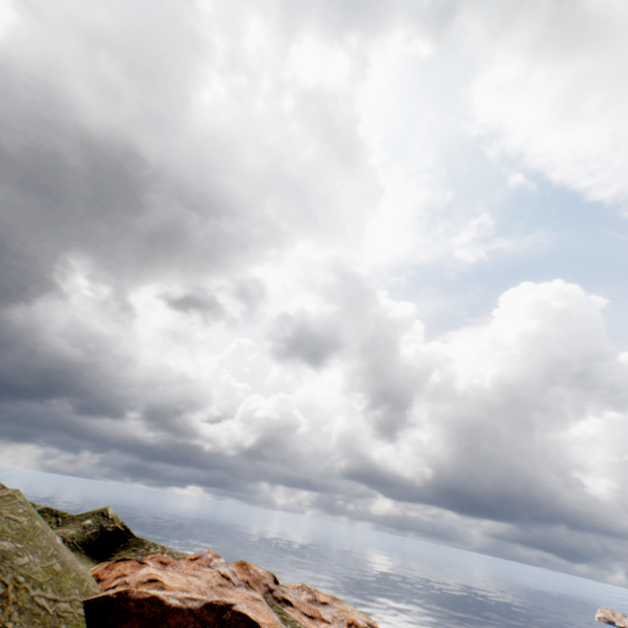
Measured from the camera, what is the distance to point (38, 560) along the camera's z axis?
773 inches

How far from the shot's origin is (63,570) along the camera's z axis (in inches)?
811

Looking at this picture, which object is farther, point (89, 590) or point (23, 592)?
point (89, 590)

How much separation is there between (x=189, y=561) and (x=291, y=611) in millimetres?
13071

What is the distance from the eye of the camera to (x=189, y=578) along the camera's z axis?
2744cm

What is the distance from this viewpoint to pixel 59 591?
19234 mm

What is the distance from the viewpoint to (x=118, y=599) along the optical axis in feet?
67.5

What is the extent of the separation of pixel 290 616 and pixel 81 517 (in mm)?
27300

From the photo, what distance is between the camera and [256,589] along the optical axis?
34031 mm

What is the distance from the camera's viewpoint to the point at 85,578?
2191 cm

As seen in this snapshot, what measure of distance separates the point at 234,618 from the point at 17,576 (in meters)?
13.1

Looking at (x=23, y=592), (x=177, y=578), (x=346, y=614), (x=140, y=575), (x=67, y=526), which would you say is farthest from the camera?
(x=346, y=614)

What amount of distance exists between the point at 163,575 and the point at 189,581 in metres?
3.22

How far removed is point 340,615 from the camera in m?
39.2

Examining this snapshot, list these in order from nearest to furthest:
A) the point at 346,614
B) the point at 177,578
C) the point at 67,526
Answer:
the point at 177,578
the point at 67,526
the point at 346,614

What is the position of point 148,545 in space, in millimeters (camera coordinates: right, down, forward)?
(-19614, 27414, 37250)

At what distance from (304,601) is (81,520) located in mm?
28583

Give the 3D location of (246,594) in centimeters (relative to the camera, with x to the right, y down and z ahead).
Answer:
(-654, 2727, 3056)

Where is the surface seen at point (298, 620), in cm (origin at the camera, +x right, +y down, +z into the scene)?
(-165, 3320, 3400)

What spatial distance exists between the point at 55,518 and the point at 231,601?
3111cm

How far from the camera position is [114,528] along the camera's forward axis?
37.8 metres

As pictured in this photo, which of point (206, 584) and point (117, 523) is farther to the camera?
point (117, 523)

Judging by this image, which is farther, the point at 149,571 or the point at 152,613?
the point at 149,571
